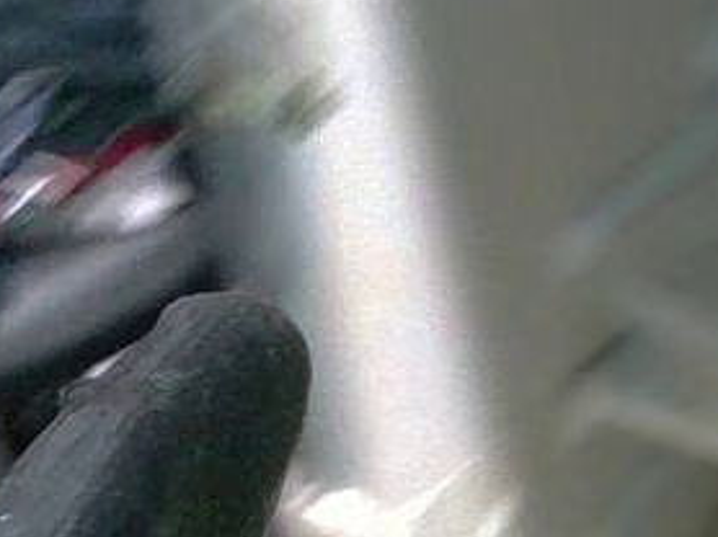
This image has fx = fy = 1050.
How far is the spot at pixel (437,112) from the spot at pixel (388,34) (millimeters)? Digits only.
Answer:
22
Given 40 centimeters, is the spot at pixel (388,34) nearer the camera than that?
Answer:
Yep
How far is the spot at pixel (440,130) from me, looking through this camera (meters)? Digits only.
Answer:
0.217
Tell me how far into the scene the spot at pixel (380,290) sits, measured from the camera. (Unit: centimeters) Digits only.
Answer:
22.3
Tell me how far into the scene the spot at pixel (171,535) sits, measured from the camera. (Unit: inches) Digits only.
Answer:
2.8
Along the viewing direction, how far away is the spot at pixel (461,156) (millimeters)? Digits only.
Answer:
224
